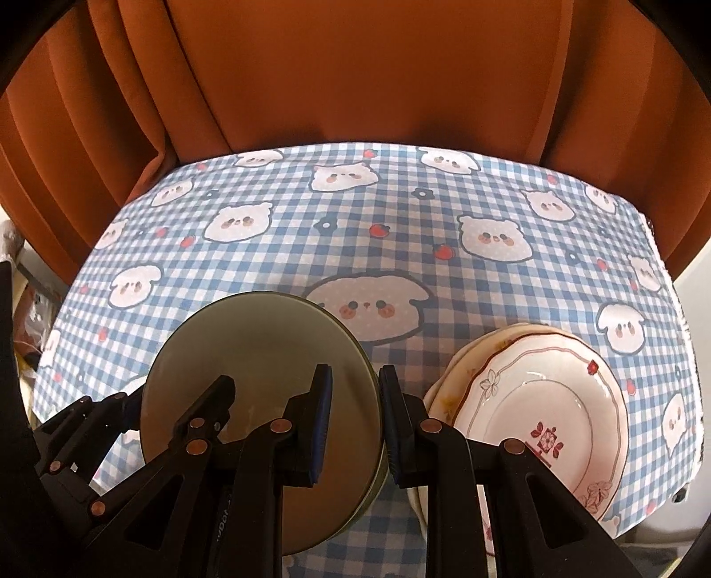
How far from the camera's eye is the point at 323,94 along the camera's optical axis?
1.159ft

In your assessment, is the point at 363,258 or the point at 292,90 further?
the point at 292,90

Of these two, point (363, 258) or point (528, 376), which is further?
point (363, 258)

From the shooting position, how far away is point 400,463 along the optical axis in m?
0.066

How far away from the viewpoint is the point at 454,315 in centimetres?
25.2

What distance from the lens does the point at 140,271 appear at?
313 mm

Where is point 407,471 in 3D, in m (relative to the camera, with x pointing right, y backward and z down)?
(0.015, -0.063, 0.045)

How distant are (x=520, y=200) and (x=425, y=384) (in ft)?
1.084

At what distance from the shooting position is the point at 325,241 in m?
0.311

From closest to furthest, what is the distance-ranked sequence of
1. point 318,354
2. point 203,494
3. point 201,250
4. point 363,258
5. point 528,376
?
point 203,494 → point 318,354 → point 528,376 → point 363,258 → point 201,250

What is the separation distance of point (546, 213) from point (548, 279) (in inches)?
5.71

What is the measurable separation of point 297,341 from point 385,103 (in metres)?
0.429

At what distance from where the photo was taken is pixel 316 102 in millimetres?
368

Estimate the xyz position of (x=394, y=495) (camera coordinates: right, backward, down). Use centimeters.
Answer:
(3.3, -17.4, 14.8)

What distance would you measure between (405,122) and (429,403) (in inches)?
17.31

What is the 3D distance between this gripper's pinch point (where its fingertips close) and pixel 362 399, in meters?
0.025

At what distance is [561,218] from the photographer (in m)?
0.329

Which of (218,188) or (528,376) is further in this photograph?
(218,188)

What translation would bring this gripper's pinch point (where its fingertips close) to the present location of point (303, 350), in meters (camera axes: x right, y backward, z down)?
(-0.024, 0.002, -0.015)

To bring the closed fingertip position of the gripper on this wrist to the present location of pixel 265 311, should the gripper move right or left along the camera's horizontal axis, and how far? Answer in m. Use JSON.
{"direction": "left", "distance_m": 0.045}

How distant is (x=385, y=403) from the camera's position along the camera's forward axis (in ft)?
0.302

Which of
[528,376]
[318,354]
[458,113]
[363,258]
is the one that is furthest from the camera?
[458,113]

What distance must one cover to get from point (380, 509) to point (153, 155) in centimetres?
75.3

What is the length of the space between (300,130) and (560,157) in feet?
1.657

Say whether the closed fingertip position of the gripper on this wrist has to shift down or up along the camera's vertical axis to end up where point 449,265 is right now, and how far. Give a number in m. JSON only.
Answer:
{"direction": "up", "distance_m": 0.080}

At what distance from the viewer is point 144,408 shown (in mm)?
106

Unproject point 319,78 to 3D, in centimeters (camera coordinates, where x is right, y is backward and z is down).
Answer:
(-5.4, -32.6, -36.4)
